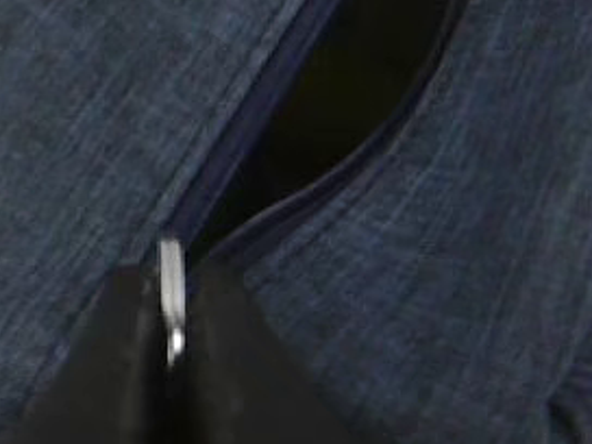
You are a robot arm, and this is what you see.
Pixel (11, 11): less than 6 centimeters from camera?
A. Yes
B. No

B

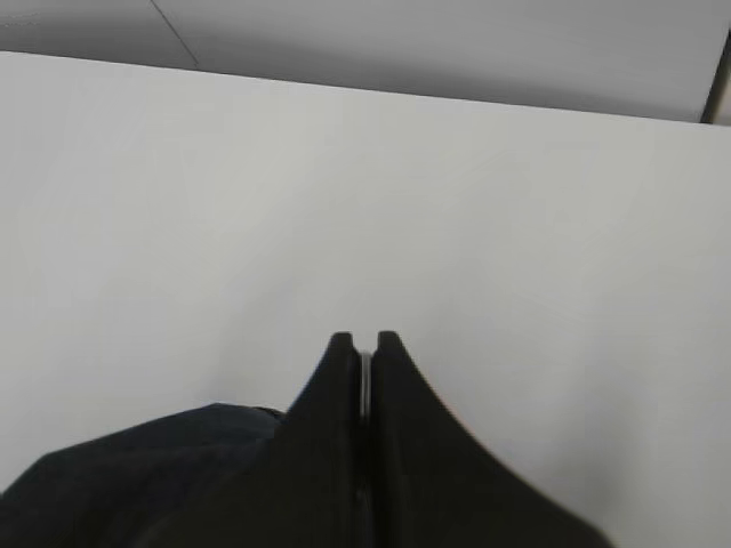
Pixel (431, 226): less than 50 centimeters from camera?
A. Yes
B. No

A

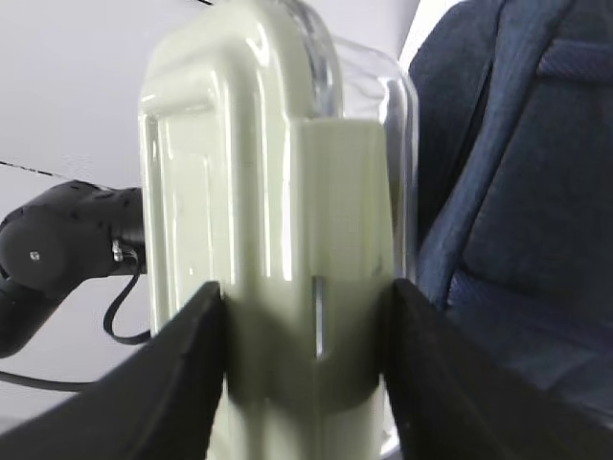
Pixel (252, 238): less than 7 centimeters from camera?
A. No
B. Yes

A

